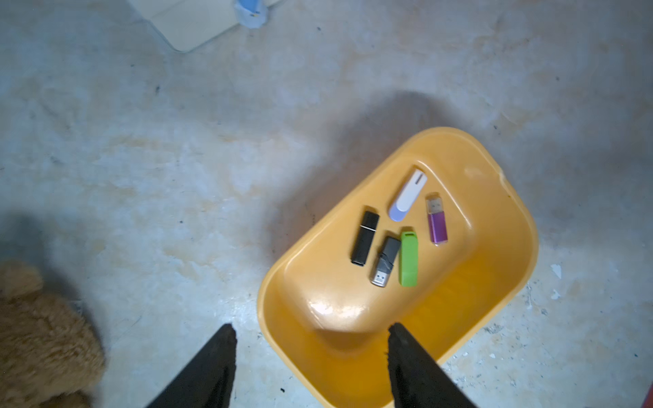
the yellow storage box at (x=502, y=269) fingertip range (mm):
212
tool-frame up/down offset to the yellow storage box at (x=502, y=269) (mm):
down: 60
